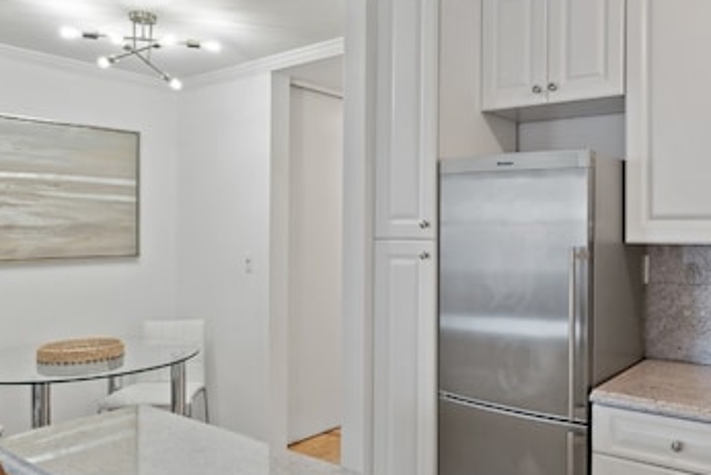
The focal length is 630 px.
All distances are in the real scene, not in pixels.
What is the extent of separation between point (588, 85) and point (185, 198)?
3.05m

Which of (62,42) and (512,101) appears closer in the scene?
(512,101)

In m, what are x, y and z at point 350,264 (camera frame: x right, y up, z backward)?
(-0.01, -0.11, -2.54)

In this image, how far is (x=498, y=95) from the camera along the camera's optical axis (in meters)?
2.42

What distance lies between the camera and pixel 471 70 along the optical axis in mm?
2433

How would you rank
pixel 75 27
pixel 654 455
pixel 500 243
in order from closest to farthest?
1. pixel 654 455
2. pixel 500 243
3. pixel 75 27

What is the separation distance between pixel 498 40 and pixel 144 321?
300cm

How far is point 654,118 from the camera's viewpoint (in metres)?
2.02

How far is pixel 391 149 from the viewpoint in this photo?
245 cm

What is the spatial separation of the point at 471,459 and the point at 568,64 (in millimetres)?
1476

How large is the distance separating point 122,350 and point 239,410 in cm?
108

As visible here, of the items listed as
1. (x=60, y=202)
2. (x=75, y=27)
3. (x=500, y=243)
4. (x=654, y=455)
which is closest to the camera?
(x=654, y=455)

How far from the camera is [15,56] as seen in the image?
3867mm

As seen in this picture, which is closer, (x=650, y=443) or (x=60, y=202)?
(x=650, y=443)

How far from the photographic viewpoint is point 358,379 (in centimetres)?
250

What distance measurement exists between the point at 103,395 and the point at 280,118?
2064mm

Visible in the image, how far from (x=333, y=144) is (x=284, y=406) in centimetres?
178

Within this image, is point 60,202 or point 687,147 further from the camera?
point 60,202

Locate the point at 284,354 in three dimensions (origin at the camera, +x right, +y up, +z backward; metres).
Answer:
(-0.41, -0.71, -3.94)

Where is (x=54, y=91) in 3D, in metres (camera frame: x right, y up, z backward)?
(-1.75, 0.87, -4.03)

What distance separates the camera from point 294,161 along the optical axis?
423 centimetres

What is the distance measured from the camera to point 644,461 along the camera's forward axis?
5.93ft

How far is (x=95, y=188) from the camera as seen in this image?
13.7 feet
